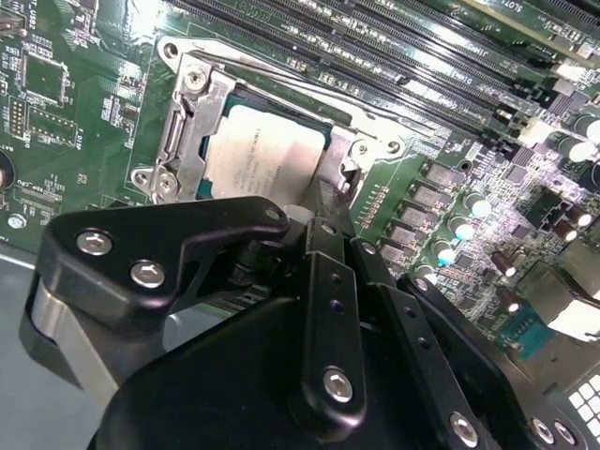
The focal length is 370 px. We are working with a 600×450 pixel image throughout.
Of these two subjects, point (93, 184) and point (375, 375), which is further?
point (93, 184)

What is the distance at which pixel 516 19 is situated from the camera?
13.0cm

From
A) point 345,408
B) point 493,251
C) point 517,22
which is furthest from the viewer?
point 493,251

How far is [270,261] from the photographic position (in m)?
0.112

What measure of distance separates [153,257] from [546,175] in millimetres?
161

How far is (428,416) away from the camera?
0.068 metres

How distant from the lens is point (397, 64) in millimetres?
139

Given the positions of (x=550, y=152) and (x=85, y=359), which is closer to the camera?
(x=85, y=359)

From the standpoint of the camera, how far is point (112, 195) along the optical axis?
0.171 m

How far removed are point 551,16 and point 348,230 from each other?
0.104 meters

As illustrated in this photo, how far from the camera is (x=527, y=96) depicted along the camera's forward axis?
13.3 cm

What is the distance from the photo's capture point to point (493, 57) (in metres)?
0.136

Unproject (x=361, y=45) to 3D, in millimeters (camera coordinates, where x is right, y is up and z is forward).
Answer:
(23, 65, 136)

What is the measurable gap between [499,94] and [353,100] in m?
0.056

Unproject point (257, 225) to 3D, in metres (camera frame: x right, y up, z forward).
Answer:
(-0.012, -0.001, 0.105)

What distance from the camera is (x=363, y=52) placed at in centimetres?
13.7

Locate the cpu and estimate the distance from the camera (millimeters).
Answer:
(258,155), 151 millimeters

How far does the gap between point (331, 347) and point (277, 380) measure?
0.039 feet
